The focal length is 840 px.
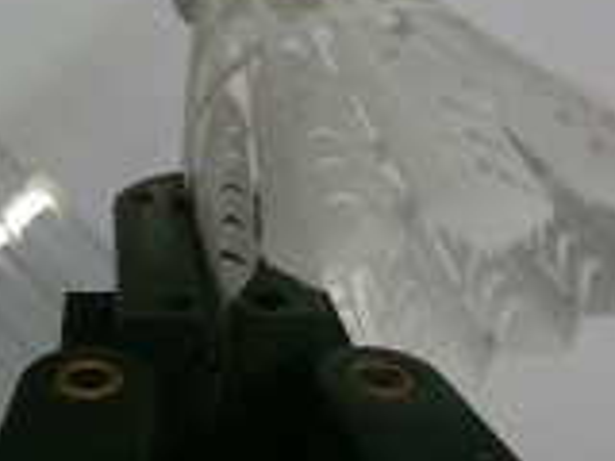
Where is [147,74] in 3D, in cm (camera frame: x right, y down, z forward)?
(-6.0, -5.8, 30.7)

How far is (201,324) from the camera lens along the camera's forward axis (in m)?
0.083

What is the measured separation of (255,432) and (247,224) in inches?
0.95

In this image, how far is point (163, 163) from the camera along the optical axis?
29.6cm

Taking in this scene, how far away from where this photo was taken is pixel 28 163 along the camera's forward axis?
11.17 inches

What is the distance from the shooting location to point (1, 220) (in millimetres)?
274

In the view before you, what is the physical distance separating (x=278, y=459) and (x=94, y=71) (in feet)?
0.801

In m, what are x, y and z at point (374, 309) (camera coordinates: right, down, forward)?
(0.008, 0.010, 0.116)

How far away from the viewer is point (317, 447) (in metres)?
0.076

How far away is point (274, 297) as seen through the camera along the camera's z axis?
9.0 centimetres

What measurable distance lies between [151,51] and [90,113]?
0.035 metres

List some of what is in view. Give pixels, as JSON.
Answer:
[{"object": "white shuttlecock", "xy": [370, 144]}]

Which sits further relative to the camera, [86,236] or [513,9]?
[513,9]

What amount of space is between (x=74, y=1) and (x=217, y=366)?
26.1 centimetres

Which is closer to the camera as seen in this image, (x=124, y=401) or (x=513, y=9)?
(x=124, y=401)

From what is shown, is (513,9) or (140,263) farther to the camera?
(513,9)

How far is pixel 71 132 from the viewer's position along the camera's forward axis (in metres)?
0.291

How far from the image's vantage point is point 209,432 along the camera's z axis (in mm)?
84
